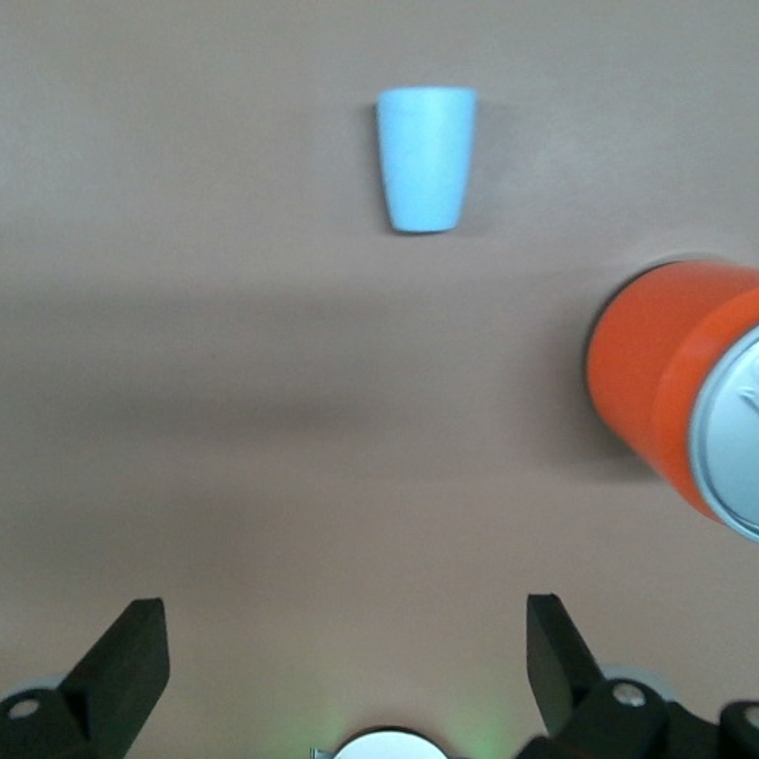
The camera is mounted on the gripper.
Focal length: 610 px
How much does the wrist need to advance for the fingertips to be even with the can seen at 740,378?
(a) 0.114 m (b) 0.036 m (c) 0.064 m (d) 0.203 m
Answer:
d
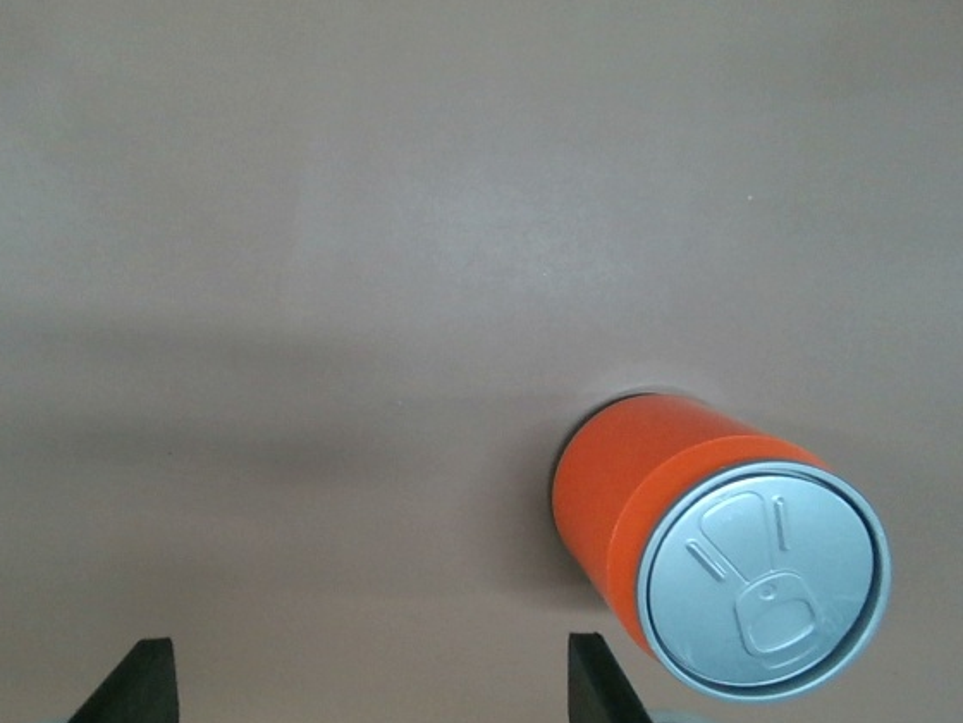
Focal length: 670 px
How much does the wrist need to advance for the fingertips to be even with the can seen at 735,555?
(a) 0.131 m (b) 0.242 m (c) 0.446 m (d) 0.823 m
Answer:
b
